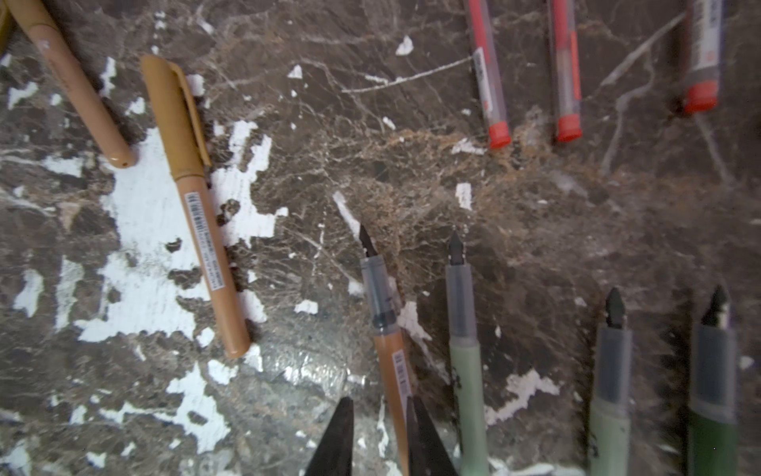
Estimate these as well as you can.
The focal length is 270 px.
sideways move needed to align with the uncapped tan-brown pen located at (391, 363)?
It comes to 0.5 cm right.
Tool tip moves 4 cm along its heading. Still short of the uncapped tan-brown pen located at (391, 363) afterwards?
nope
